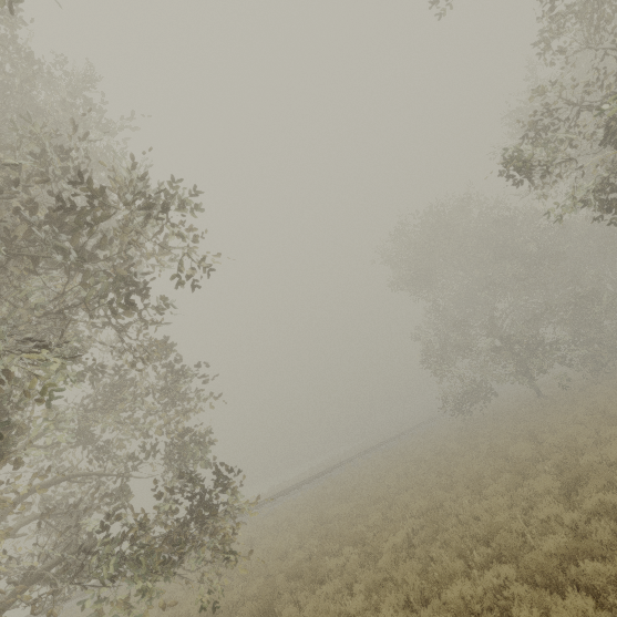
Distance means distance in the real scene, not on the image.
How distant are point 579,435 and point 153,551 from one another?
14.5 metres

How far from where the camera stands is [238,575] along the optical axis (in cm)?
1242

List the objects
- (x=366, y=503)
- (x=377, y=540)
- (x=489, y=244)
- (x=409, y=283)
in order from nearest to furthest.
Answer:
(x=377, y=540), (x=366, y=503), (x=489, y=244), (x=409, y=283)

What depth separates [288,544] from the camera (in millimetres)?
14187

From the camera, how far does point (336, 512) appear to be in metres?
16.0

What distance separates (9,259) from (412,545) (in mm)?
12130

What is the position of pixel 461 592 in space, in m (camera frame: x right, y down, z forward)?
(2.68, 5.00, 6.21)

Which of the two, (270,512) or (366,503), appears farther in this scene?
(270,512)

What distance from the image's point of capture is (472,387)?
2701cm

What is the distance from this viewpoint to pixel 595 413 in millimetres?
15567

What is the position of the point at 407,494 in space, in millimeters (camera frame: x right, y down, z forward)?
(4001, 7606, 14411)

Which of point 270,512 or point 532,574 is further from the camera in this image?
point 270,512

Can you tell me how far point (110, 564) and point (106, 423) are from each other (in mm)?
3384

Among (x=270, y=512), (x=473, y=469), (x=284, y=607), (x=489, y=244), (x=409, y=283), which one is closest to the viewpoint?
(x=284, y=607)

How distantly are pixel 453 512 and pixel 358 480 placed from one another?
38.8 feet

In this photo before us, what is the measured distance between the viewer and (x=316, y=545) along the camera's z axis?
41.7 feet

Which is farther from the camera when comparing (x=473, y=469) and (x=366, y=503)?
(x=366, y=503)

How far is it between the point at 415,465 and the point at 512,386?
114 ft

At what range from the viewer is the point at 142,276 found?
6227 mm

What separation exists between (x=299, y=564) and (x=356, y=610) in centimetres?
375

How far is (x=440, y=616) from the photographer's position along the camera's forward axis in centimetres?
609

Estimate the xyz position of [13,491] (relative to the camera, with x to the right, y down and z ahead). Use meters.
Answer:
(-4.95, 3.07, 5.73)
